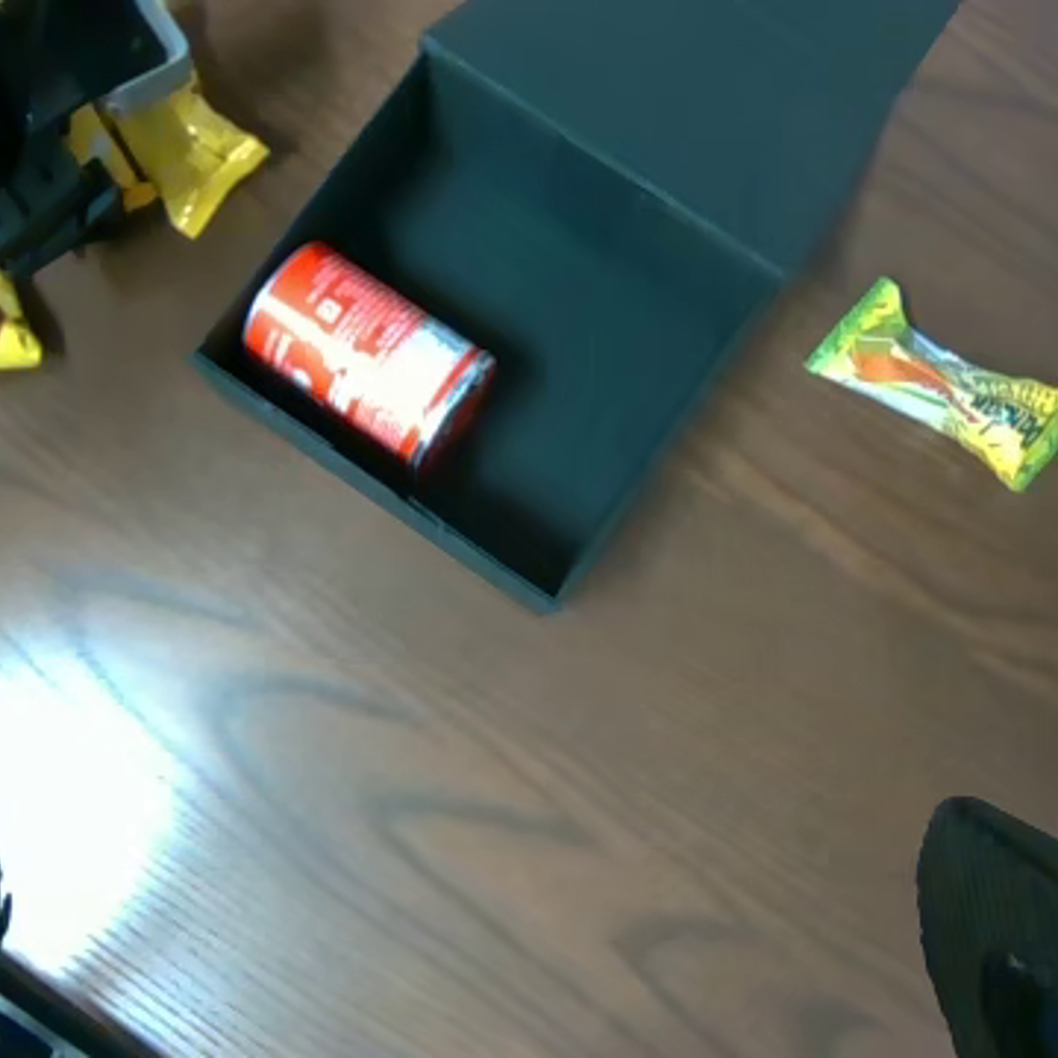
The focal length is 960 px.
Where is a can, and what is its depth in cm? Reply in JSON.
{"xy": [383, 365], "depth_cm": 42.5}
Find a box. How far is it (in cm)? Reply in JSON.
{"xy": [586, 189], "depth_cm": 45.2}
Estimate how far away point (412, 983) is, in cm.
46.0
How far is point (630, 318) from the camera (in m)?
0.50
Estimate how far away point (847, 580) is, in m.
0.49
